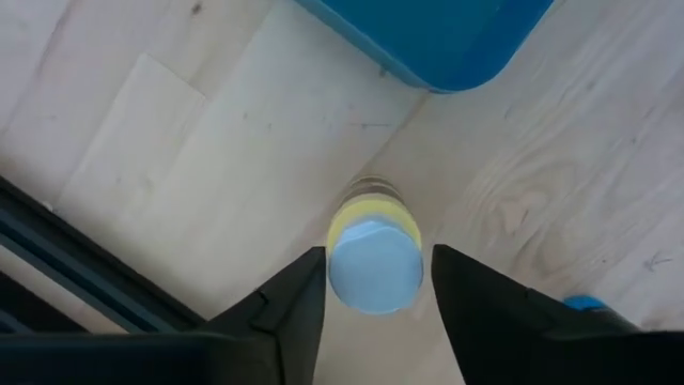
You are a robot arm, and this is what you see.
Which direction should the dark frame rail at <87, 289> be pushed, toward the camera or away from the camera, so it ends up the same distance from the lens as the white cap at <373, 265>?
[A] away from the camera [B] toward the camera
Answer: [B] toward the camera
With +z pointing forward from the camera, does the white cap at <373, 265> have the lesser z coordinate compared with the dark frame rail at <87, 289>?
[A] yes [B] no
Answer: [A] yes
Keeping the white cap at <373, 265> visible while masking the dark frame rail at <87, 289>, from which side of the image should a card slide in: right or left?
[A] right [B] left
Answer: [B] left
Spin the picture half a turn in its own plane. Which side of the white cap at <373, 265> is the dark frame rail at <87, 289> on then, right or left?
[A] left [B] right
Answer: [B] right
